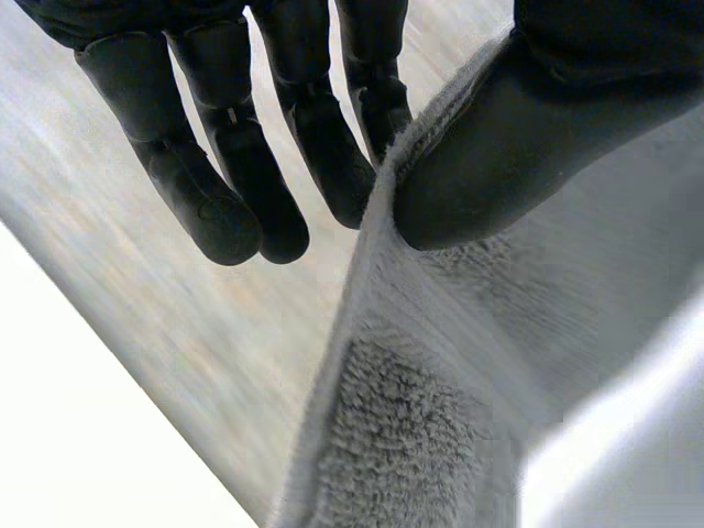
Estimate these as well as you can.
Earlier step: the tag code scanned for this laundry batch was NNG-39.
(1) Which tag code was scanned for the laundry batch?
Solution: NNG-39
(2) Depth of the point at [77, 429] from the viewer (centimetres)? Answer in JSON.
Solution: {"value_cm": 53.1}
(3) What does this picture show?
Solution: A black robotic hand is pinching the edge of a grey, fluffy cloth above a pale surface.
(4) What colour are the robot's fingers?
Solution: Black
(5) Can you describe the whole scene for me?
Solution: Black robotic fingers reach in from the top of the view, and the thumb presses against the edge of a grey, towel-like cloth. Behind them is a pale, streaky surface with a diagonal edge, and the area beyond it at the lower left is bright white. Another bright white patch shows at the lower right.
